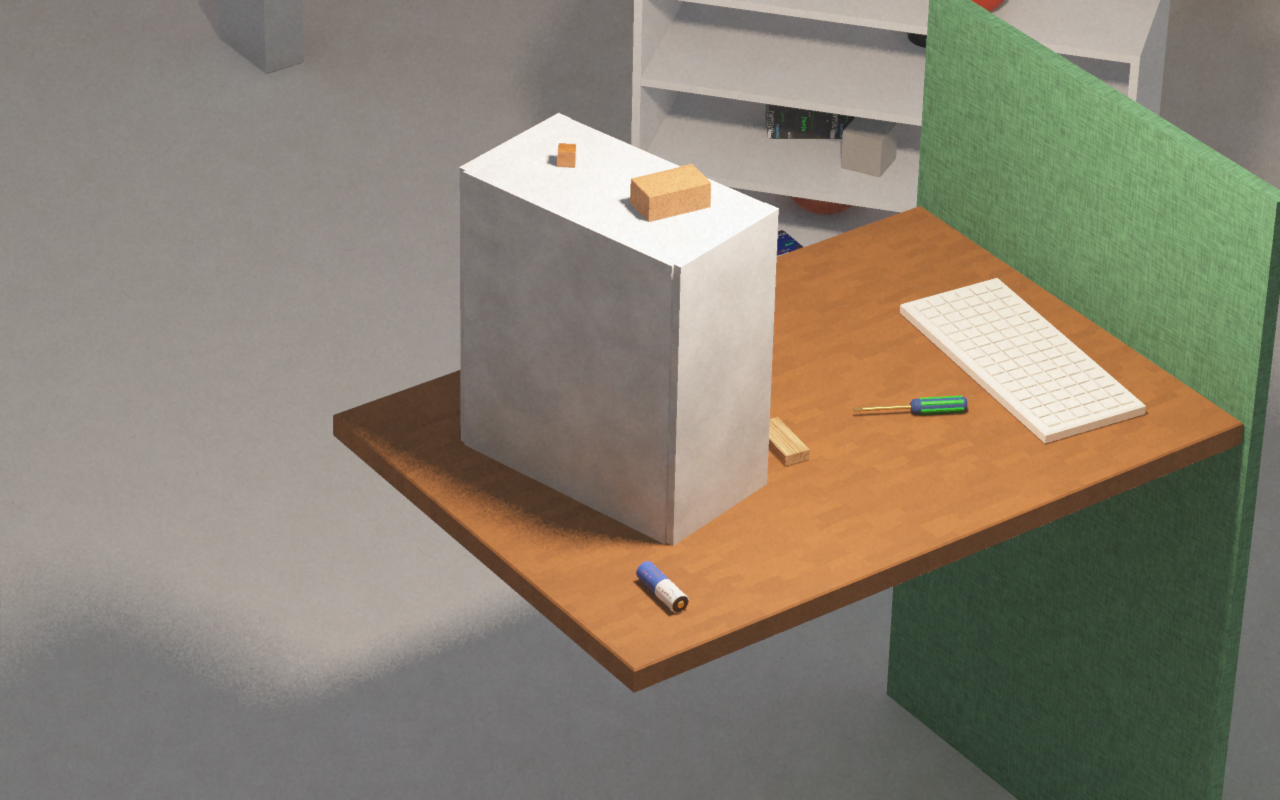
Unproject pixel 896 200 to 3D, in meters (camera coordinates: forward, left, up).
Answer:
(5.763, -0.339, 0.264)

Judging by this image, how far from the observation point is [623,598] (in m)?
4.451

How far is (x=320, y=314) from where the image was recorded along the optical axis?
6.280m

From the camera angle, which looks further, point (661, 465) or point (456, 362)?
point (456, 362)

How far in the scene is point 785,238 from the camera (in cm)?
593.6

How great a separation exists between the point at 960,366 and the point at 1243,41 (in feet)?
7.724

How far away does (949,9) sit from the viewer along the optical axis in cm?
497.2

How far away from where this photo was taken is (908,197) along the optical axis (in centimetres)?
577.1

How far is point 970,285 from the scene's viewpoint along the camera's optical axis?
4.956 m

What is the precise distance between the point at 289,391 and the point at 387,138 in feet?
2.402

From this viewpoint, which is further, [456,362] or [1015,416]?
[456,362]

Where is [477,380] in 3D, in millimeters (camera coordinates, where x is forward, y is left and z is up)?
(4626, 172, 21)

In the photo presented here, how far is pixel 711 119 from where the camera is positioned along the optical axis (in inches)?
233.82

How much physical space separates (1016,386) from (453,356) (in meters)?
1.573

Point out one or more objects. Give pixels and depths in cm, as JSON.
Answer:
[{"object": "block", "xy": [786, 444], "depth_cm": 467.0}, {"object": "box", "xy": [670, 192], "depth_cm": 441.5}]

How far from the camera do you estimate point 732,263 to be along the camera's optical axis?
4.420m

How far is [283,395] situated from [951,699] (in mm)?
1181

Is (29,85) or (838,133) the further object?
(29,85)
